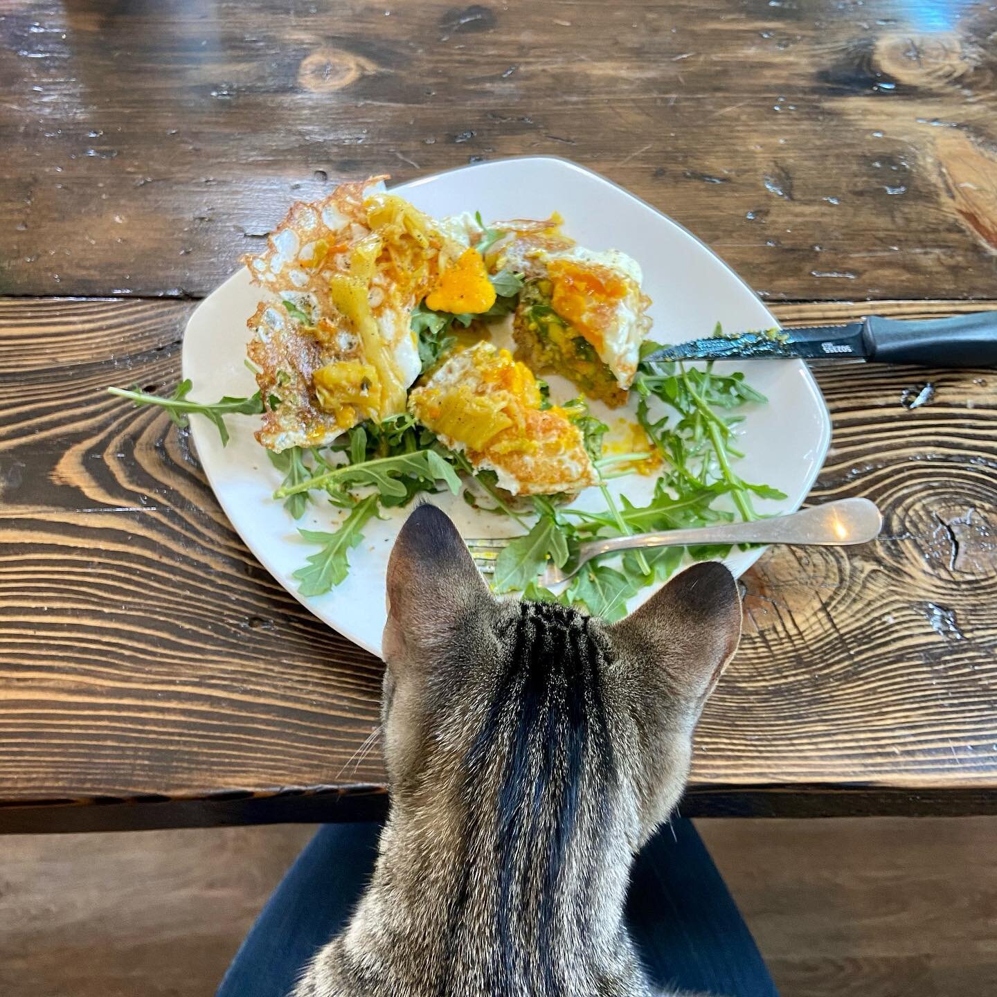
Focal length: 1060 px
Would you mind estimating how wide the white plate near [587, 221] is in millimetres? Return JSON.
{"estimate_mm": 246}
